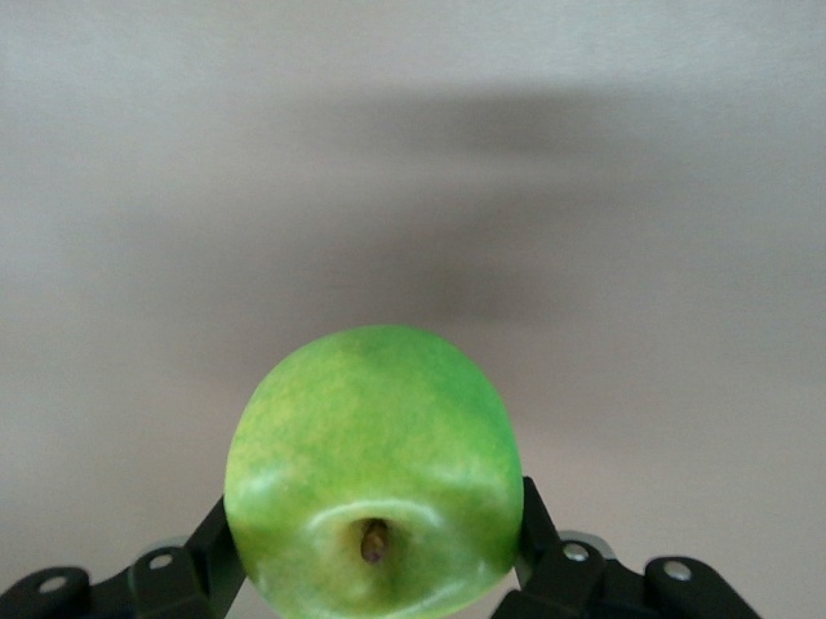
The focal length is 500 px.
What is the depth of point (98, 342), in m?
0.444
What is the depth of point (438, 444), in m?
0.109
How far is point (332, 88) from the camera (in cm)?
30.1
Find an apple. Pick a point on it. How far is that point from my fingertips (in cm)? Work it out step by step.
Where the fingertips would meet: at (383, 493), depth ~ 16.4 cm
Apple: at (374, 484), depth ~ 10.5 cm
Forward = object depth - fingertip depth = 10.5 - 16.4 = -5.9 cm
Right of the fingertips ~ 0.2 cm
Down from the fingertips ~ -2.3 cm
Distance = sqrt(forward**2 + right**2 + down**2) = sqrt((-5.9)**2 + 0.2**2 + (-2.3)**2) = 6.3 cm
